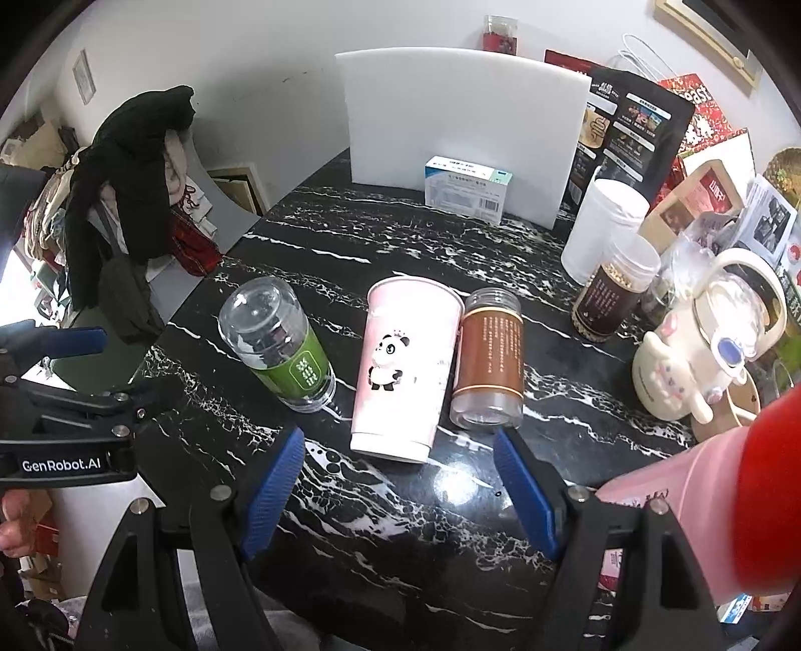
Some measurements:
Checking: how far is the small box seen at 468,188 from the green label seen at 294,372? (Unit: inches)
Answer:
13.4 in
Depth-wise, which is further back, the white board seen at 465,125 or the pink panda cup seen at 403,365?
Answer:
The white board
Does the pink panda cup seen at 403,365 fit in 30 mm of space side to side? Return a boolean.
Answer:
False
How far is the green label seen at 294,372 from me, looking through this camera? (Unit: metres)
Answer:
0.218 m
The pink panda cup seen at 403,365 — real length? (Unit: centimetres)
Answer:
14.1 cm
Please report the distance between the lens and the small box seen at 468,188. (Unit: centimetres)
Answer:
38.4 cm
